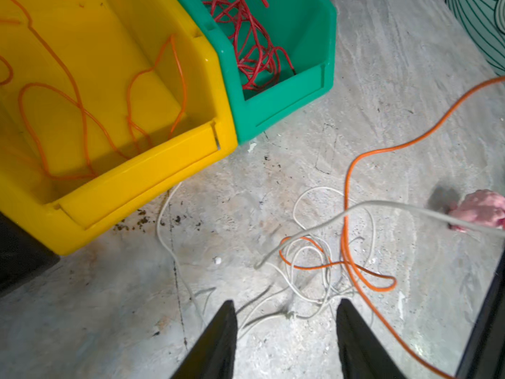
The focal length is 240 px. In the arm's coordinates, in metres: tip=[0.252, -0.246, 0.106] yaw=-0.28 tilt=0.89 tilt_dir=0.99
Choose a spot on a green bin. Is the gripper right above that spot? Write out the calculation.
Green bin: at (299, 17)
Going straight down, the gripper lands at: (237, 291)
Gap right in the picture ≈ 0.032 m
Gap up in the picture ≈ 0.218 m
Picture right, in the arm's axes = (cos(yaw), sin(yaw)) = (cos(-0.28), sin(-0.28)) = (0.961, -0.276)
Picture up, in the arm's axes = (-sin(yaw), cos(yaw)) = (0.276, 0.961)
Move = gap right × picture right + gap up × picture up = 0.032 × (0.961, -0.276) + 0.218 × (0.276, 0.961) = (0.091, 0.201) m
New position = tip + move = (0.252, -0.246) + (0.091, 0.201) = (0.343, -0.045) m
Length of the move = √(0.091² + 0.201²) = 0.221 m
Lined up (within 0.02 m)? 0.221 ≥ 0.02, so no
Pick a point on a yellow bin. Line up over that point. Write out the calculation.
Yellow bin: at (105, 12)
Going straight down, the gripper lands at: (237, 291)
Gap right in the picture ≈ -0.129 m
Gap up in the picture ≈ 0.205 m
Picture right, in the arm's axes = (cos(yaw), sin(yaw)) = (cos(-0.28), sin(-0.28)) = (0.961, -0.276)
Picture up, in the arm's axes = (-sin(yaw), cos(yaw)) = (0.276, 0.961)
Move = gap right × picture right + gap up × picture up = -0.129 × (0.961, -0.276) + 0.205 × (0.276, 0.961) = (-0.067, 0.233) m
New position = tip + move = (0.252, -0.246) + (-0.067, 0.233) = (0.185, -0.013) m
Length of the move = √((-0.067)² + 0.233²) = 0.242 m
Already lined up (within 0.02 m)? 0.242 ≥ 0.02, so no
